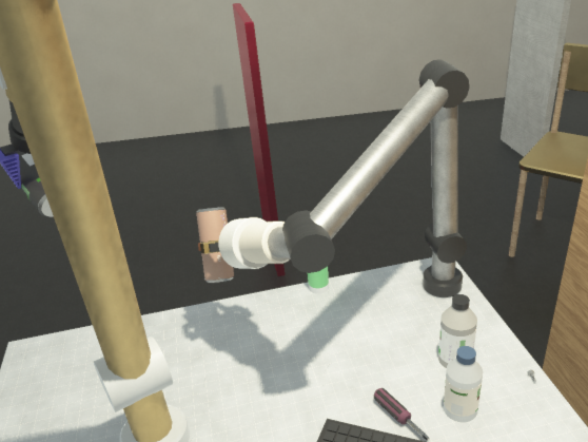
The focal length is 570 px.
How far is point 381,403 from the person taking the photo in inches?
37.13

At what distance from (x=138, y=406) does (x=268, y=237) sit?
31.6cm

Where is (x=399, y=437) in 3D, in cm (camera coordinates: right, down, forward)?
(16.8, 34.4, 88.3)

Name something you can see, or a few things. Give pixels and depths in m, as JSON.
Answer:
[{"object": "bottle", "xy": [463, 386], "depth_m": 0.870}, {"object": "can", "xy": [211, 232], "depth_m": 1.044}]

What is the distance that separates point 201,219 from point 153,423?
0.36 m

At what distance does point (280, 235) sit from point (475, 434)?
0.45 meters

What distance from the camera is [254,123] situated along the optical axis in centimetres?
234.3

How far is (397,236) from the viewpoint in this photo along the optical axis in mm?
2770

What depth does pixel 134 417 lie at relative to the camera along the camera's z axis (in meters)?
0.87

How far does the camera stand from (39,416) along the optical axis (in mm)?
1023

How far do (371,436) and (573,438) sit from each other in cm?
32.4

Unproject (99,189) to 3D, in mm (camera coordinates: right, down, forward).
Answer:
(-208, -33, 637)

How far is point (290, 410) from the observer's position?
972 mm

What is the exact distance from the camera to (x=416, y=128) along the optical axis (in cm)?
92.7

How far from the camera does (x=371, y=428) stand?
35.66 inches
